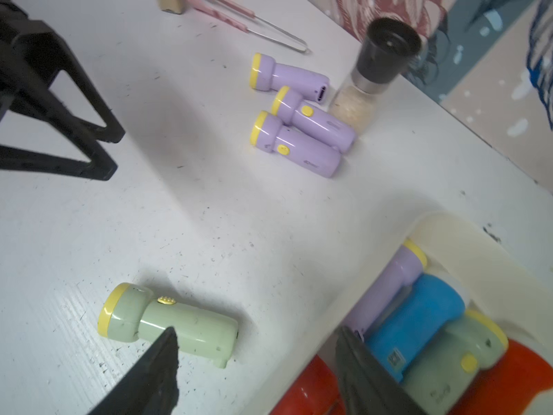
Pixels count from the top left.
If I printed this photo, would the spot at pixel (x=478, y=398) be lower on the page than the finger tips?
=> yes
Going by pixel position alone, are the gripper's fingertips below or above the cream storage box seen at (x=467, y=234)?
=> below
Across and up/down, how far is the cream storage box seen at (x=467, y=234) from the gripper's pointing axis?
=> right: 215 millimeters, then down: 45 millimeters
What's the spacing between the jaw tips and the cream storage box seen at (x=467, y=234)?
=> 262 millimeters
